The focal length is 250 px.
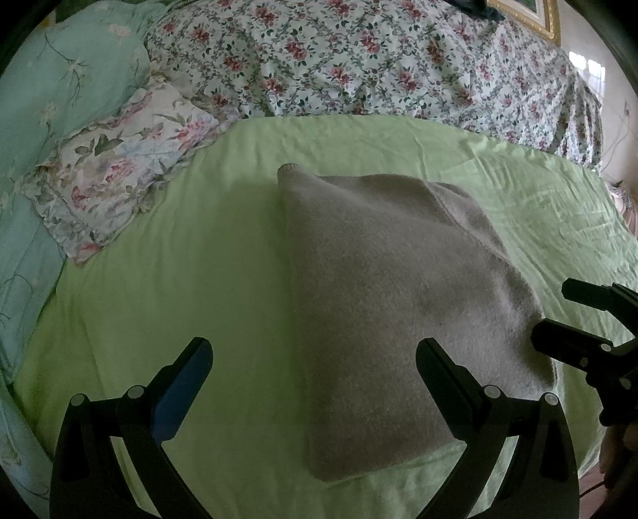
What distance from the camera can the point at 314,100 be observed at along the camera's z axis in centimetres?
46.1

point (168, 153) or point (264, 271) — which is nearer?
point (264, 271)

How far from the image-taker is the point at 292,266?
20.4cm

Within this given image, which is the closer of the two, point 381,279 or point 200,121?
point 381,279

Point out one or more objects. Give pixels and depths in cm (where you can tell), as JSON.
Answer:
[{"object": "teal pillow", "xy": [68, 87]}, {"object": "grey fleece garment", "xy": [398, 304], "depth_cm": 17.0}, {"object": "floral quilt", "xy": [379, 68], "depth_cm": 38.9}, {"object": "light green sheet", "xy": [199, 279], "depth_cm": 26.1}, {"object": "floral pillow", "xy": [119, 171], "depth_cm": 29.9}]

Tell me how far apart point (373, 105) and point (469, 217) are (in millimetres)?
375

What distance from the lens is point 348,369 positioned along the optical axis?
0.149 meters

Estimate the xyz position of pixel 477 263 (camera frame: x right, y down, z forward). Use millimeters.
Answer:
(150, -4, 192)

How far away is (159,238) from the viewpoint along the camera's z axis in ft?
1.004

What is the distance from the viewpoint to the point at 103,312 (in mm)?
229

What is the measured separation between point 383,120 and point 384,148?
0.399 ft

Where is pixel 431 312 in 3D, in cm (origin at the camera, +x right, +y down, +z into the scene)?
(8.7, 3.4, 16.8)

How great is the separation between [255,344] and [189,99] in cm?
55.0

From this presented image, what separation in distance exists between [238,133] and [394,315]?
1.504 feet

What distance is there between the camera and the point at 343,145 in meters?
0.403

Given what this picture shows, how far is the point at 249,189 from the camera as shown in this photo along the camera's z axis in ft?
1.133

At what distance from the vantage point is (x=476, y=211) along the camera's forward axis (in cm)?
24.4

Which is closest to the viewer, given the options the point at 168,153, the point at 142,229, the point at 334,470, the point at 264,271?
the point at 334,470
